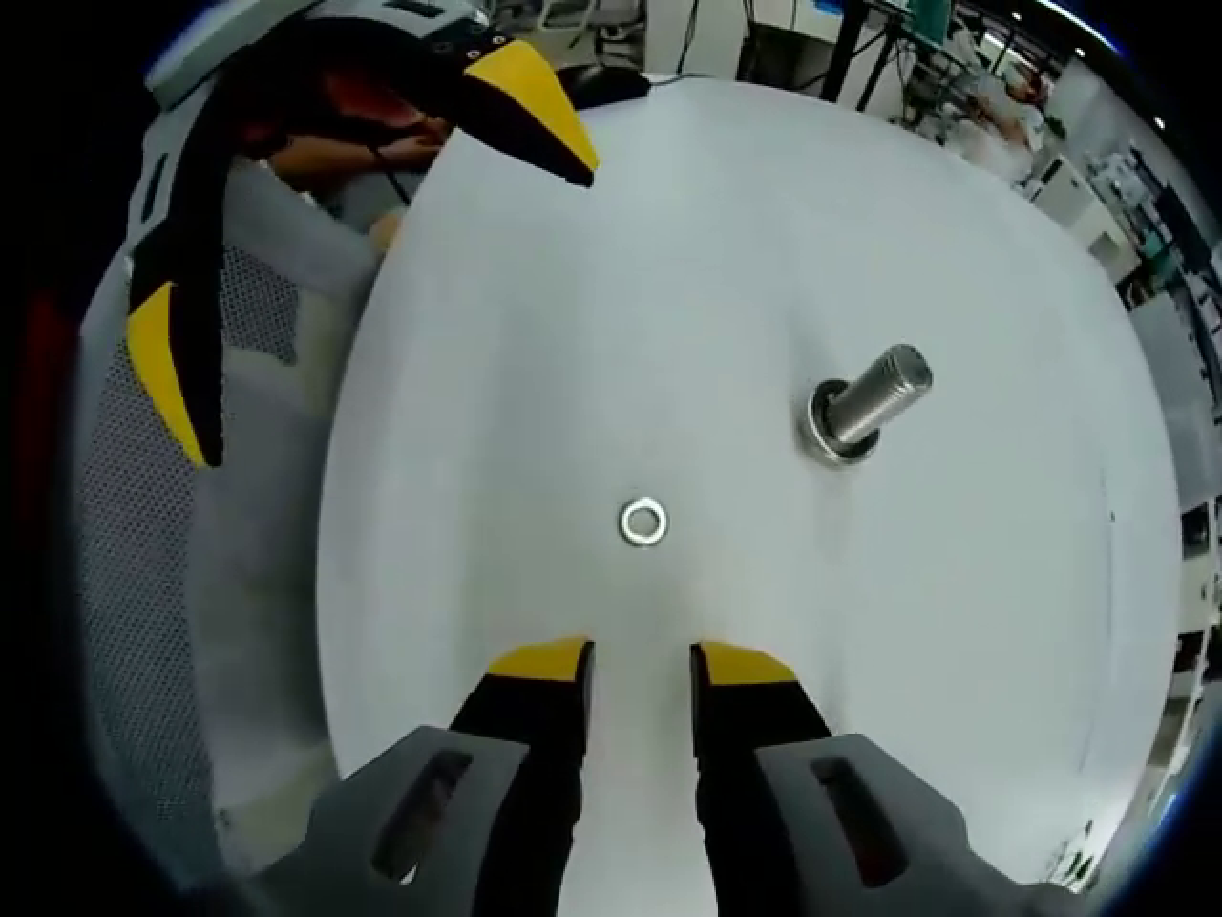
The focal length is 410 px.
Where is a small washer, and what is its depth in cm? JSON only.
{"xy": [646, 505], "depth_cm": 15.9}
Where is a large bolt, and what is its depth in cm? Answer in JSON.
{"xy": [846, 411], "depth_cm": 13.5}
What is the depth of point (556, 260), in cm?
19.3
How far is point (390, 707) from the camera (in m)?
0.135
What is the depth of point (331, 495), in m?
0.161
